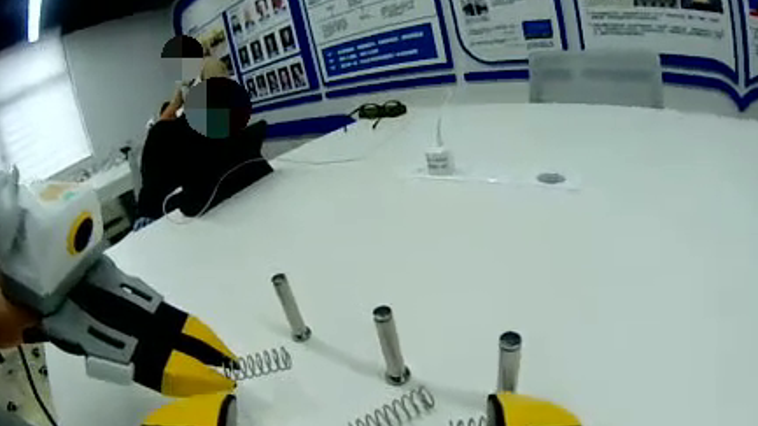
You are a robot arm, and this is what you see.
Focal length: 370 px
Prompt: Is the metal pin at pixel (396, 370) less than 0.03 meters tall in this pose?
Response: No.

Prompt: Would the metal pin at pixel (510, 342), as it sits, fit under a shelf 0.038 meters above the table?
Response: No.

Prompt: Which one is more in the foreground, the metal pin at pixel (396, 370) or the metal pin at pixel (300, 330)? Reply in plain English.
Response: Pretty sure it's the metal pin at pixel (396, 370).

